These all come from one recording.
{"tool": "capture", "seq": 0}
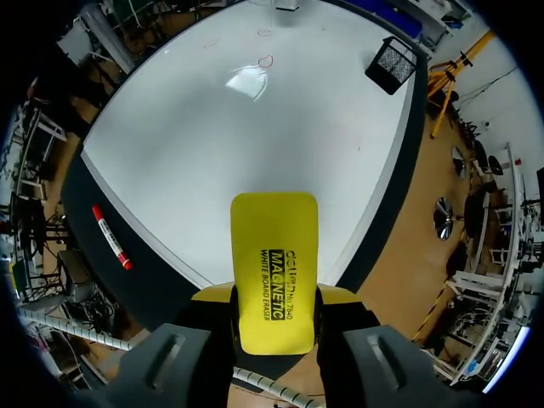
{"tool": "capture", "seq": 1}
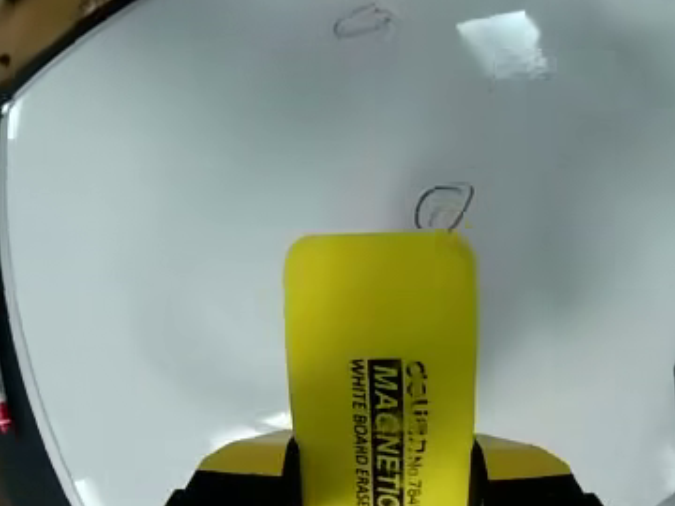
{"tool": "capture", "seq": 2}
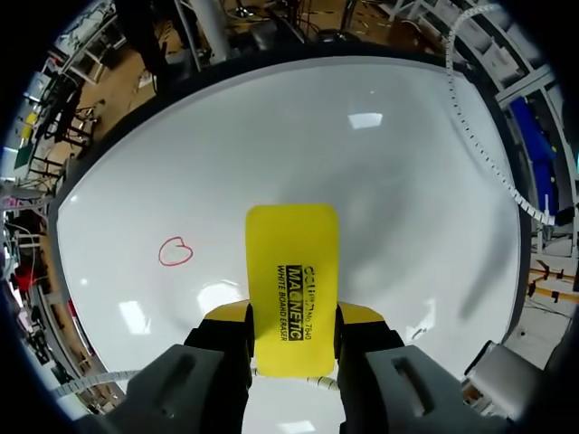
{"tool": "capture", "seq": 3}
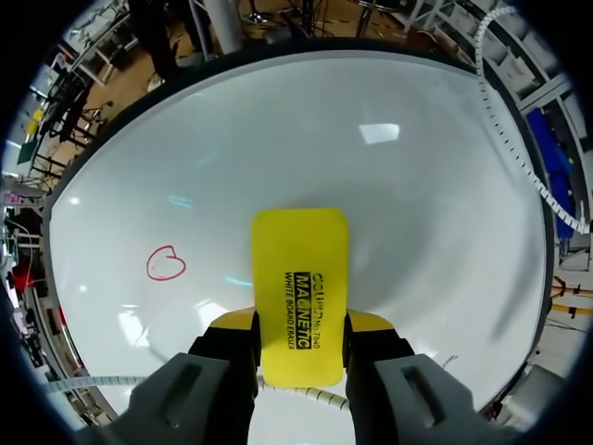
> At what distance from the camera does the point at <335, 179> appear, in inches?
Approximately 4.9 in.
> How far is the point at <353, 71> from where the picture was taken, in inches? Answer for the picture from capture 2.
Its depth is about 6.1 in.
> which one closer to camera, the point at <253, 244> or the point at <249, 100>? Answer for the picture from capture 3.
That would be the point at <253, 244>.
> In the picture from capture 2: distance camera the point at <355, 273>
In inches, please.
The depth is 6.1 in.
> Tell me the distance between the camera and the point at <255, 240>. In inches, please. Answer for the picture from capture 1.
Roughly 9.3 in.
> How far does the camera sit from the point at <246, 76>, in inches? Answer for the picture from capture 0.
Close to 9.3 in.
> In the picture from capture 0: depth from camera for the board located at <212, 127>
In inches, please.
Roughly 8.8 in.
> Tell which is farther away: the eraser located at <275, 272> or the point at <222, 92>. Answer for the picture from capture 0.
The point at <222, 92> is more distant.
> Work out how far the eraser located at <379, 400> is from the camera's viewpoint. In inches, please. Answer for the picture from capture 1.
Maybe 3.4 in.
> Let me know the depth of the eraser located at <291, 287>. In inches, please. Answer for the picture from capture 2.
It's 3.4 in away.
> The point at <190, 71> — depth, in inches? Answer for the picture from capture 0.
About 9.2 in.
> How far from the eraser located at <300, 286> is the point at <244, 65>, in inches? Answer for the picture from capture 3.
Straight line: 7.6 in.
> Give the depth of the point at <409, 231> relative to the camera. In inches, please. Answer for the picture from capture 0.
9.3 in.
